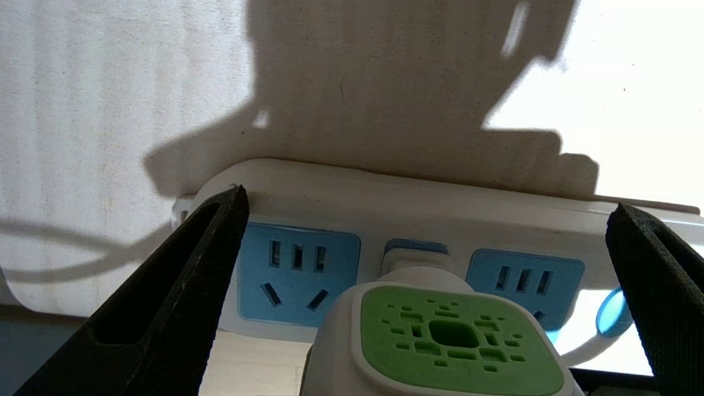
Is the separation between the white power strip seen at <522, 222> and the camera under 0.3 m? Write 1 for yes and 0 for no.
1
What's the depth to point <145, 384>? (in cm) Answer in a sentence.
From the lens, point <145, 384> is about 7.6 cm away.
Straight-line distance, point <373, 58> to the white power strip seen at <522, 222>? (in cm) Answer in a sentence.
Taking depth into account, point <373, 58> and the white power strip seen at <522, 222> are 5.9 cm apart.
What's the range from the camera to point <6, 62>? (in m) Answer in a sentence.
Point <6, 62> has a depth from the camera of 0.135 m.
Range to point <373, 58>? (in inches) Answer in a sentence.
Along the camera's viewing axis, point <373, 58> is 4.9 in out.
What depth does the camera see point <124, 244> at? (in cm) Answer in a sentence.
Point <124, 244> is at a depth of 16.2 cm.
